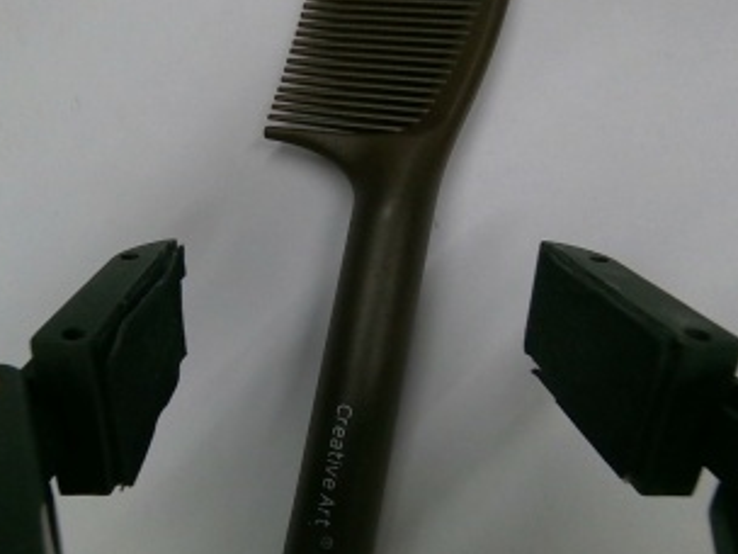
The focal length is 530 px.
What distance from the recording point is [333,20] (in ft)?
0.436

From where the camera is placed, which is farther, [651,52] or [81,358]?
[651,52]

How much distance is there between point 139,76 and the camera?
0.458ft

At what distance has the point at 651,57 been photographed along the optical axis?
0.432 ft

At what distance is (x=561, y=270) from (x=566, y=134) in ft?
0.169

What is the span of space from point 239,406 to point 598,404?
80 mm

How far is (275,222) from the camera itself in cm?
13.2

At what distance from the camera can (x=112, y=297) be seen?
74mm

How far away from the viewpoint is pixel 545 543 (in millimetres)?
120

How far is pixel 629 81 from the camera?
13.1 centimetres

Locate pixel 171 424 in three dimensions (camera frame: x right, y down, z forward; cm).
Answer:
(-4.9, 3.7, 12.7)

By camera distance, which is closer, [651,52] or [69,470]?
[69,470]

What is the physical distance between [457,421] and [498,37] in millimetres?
93

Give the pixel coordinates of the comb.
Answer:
(377,348)

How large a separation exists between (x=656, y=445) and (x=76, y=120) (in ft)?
0.499

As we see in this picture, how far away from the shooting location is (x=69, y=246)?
135 mm

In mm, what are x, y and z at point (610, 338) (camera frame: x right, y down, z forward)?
(36, 9, 82)

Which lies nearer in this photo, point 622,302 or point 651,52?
point 622,302
